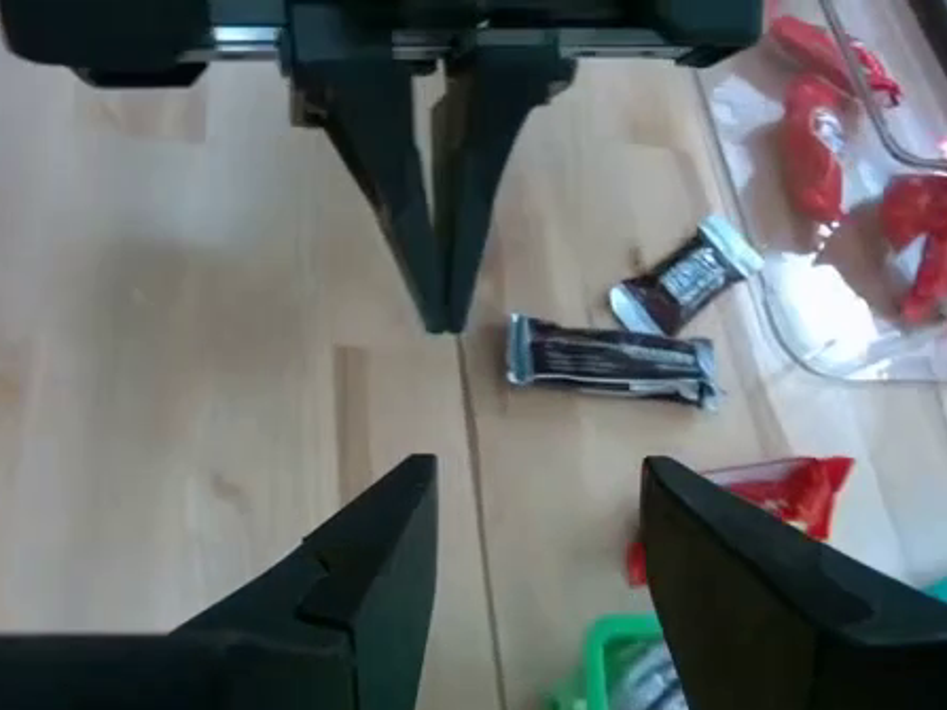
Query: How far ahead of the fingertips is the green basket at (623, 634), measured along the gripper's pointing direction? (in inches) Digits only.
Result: 1.4
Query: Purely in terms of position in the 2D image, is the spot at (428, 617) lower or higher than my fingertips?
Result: lower
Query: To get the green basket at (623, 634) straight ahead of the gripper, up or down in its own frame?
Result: down
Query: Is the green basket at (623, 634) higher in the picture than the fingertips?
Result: no
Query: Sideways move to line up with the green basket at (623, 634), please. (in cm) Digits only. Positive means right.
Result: +2.0
